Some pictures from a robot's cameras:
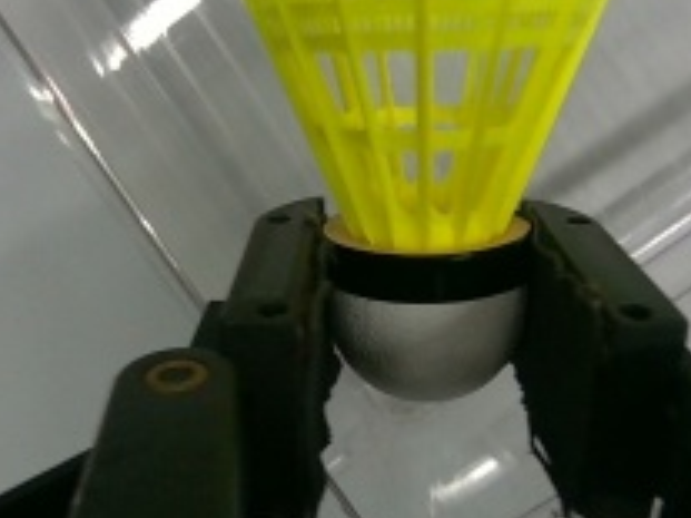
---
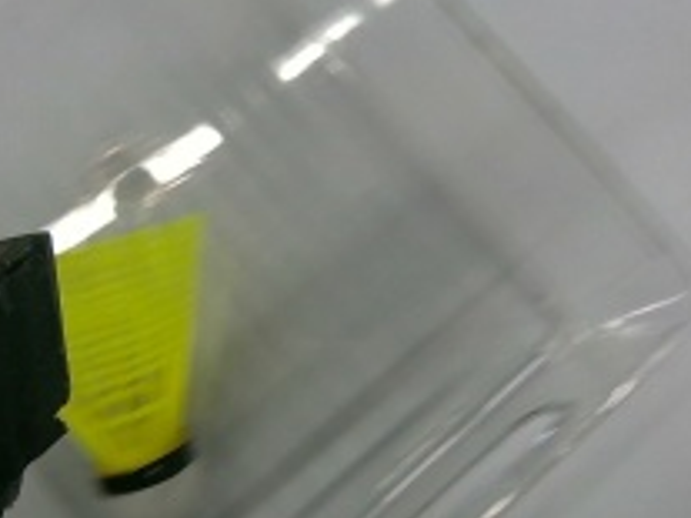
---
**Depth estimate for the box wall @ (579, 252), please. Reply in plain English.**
Maybe 0.227 meters.

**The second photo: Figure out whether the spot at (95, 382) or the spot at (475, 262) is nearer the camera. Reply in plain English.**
Should be the spot at (95, 382).

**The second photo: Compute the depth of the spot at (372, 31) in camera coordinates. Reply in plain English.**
That's 0.236 meters.

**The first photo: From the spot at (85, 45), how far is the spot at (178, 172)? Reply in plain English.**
Roughly 0.038 meters.

